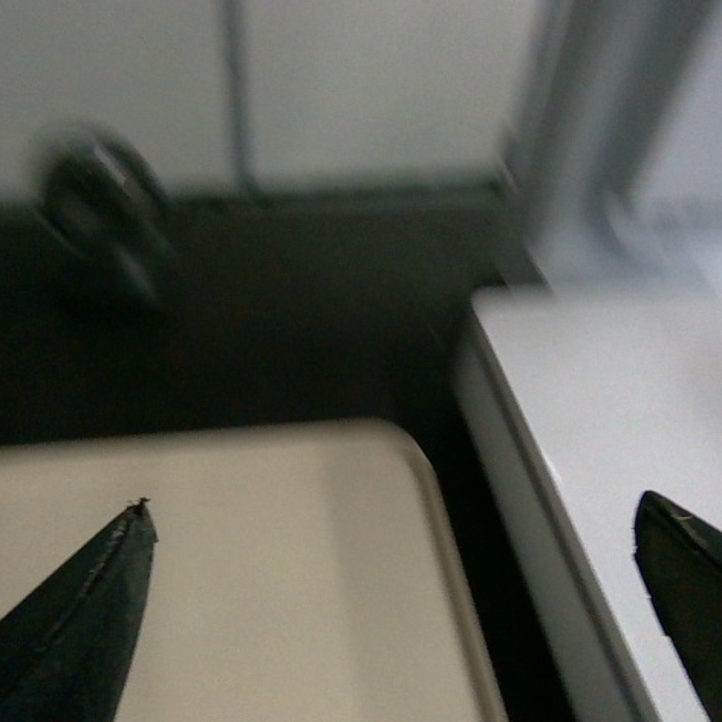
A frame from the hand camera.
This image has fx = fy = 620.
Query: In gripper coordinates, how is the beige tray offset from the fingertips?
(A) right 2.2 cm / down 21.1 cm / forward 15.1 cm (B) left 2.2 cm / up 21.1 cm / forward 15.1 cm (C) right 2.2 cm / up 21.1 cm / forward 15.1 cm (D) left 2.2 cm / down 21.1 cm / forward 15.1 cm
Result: (D)
